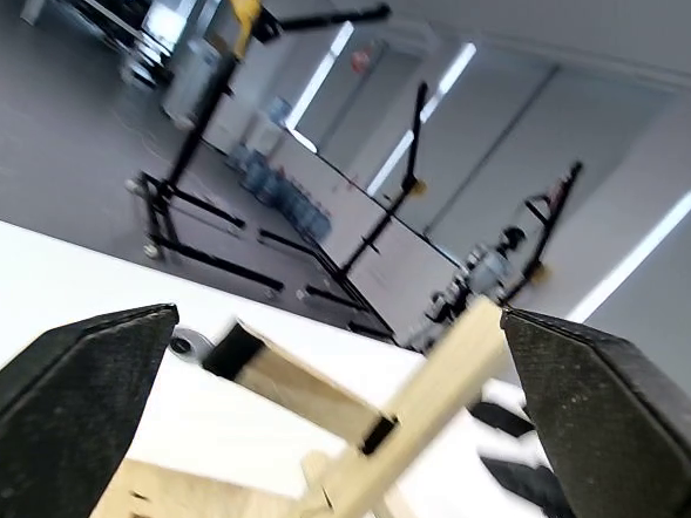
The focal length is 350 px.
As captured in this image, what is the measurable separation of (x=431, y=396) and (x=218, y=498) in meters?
0.17

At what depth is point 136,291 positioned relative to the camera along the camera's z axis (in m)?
0.42

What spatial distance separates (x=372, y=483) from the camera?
207mm

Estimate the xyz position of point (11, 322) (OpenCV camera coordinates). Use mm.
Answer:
(-277, 53, 293)

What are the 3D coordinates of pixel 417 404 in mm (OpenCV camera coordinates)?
(44, 91, 214)

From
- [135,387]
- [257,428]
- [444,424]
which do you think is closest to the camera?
[135,387]

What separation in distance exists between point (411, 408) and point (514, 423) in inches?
5.69

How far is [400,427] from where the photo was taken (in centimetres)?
21.4

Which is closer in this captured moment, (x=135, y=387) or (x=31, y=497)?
(x=31, y=497)

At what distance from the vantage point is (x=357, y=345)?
69.9cm

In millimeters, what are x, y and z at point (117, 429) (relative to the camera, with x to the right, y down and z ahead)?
(-47, 36, 72)

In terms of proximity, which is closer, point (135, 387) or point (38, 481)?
point (38, 481)

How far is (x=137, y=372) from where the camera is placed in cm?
8.1

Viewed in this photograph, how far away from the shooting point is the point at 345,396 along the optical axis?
0.663 feet

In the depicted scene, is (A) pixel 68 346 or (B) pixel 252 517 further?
(B) pixel 252 517

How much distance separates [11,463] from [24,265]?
0.41 meters

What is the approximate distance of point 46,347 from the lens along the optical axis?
2.33 inches

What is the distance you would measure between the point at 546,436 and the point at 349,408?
14.5 cm

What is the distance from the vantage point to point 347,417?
0.21 m

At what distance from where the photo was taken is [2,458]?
1.91 inches

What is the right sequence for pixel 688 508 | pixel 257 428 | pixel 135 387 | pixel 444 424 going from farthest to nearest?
pixel 257 428, pixel 444 424, pixel 135 387, pixel 688 508

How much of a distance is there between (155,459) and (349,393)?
17.9 centimetres

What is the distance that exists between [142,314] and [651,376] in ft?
0.37
